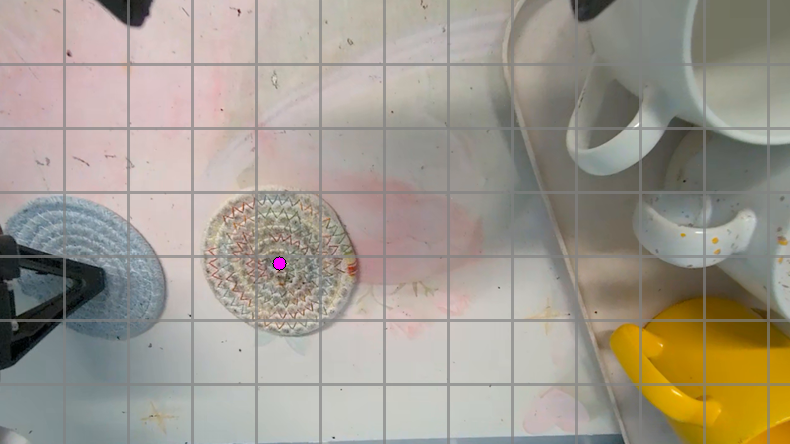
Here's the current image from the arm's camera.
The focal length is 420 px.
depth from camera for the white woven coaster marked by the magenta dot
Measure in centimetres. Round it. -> 29 centimeters.
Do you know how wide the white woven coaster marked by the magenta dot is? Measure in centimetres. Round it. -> 11 centimeters.
